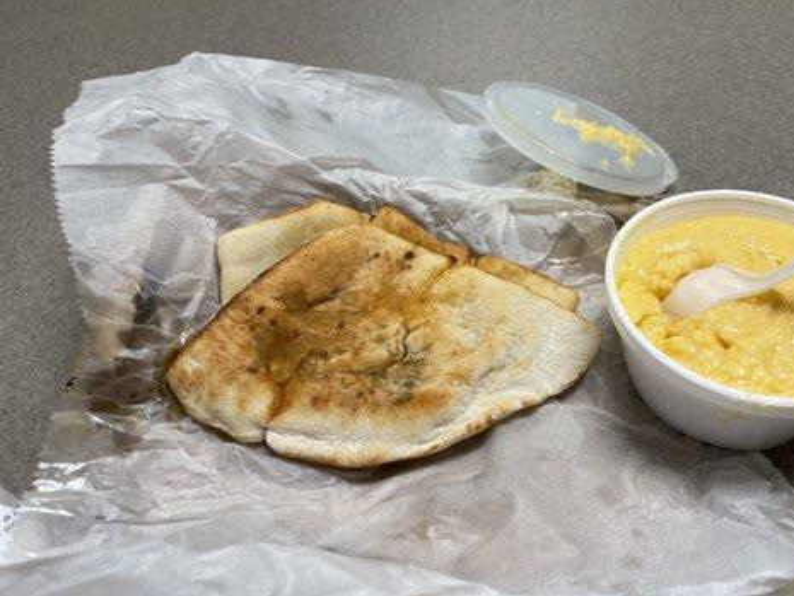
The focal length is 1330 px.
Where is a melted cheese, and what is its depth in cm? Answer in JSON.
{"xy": [769, 325], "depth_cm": 52.3}
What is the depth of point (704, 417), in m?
0.520
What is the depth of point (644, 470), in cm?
53.0
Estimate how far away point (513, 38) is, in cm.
75.3
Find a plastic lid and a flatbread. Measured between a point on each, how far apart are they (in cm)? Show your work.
Plastic lid: pixel (577, 139), depth ≈ 62.3 cm
Flatbread: pixel (374, 352), depth ≈ 55.5 cm
Difference across the image ≈ 13.2 cm
Depth difference = 62.3 − 55.5 = 6.8 cm
Straight-line distance = √(difference across the image² + depth difference²) = √(13.2² + 6.8²) = 14.8 cm
